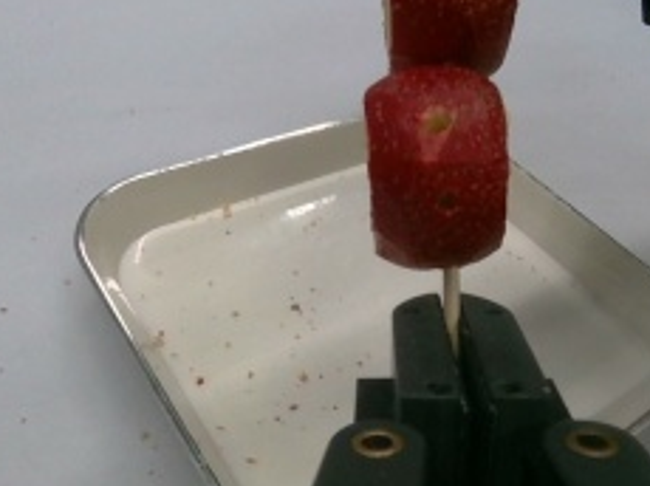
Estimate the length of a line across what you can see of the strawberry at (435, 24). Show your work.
True span ~ 1.7 cm
Opposite edges: (388, 24), (512, 24)
Apparent span = 512 - 388 = 124 px
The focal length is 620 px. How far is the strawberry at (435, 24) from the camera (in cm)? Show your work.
Distance from the camera = focal length * true span / apparent span = 620 * 1.7 / 124 = 8.5 cm
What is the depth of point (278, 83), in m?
0.28
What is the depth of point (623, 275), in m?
0.20
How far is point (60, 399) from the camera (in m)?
0.16
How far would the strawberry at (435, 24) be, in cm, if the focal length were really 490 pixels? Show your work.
Distance from the camera = focal length * true span / apparent span = 490 * 1.7 / 124 = 6.7 cm
